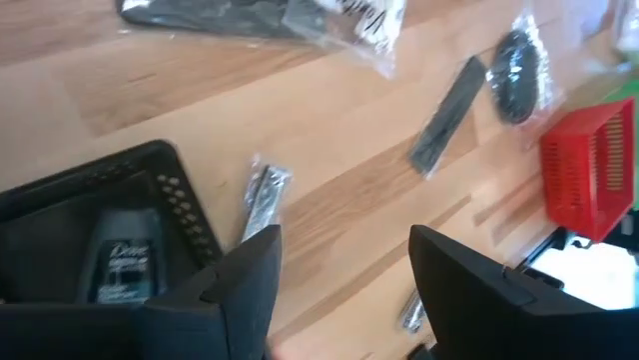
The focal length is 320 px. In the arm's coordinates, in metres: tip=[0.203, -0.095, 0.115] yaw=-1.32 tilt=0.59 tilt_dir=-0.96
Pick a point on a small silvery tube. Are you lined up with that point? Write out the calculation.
Small silvery tube: pixel (265, 195)
Spot straight below the gripper: (235, 187)
Gap right in the picture: about 0.019 m
Gap up in the picture: about -0.006 m
Picture right, in the arm's axes = (cos(yaw), sin(yaw)) = (cos(-1.32), sin(-1.32)) = (0.248, -0.969)
Picture up, in the arm's axes = (-sin(yaw), cos(yaw)) = (0.969, 0.248)
Move = gap right * picture right + gap up * picture up = 0.019 * (0.248, -0.969) + (-0.006) * (0.969, 0.248) = (-0.001, -0.020) m
New position = tip + move = (0.203, -0.095) + (-0.001, -0.020) = (0.202, -0.115) m
Distance to move = sqrt((-0.001)^2 + (-0.020)^2) = 0.02002 m
Lined up (within 0.02 m)? 0.02002 >= 0.02, so no
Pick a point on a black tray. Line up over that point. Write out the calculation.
Black tray: pixel (48, 243)
Spot straight below the gripper: (235, 187)
Gap right in the picture: about -0.100 m
Gap up in the picture: about -0.021 m
Picture right, in the arm's axes = (cos(yaw), sin(yaw)) = (cos(-1.32), sin(-1.32)) = (0.248, -0.969)
Picture up, in the arm's axes = (-sin(yaw), cos(yaw)) = (0.969, 0.248)
Move = gap right * picture right + gap up * picture up = -0.100 * (0.248, -0.969) + (-0.021) * (0.969, 0.248) = (-0.045, 0.092) m
New position = tip + move = (0.203, -0.095) + (-0.045, 0.092) = (0.158, -0.003) m
Distance to move = sqrt((-0.045)^2 + 0.092^2) = 0.102 m
Lined up before moving (within 0.02 m)? 0.102 >= 0.02, so no
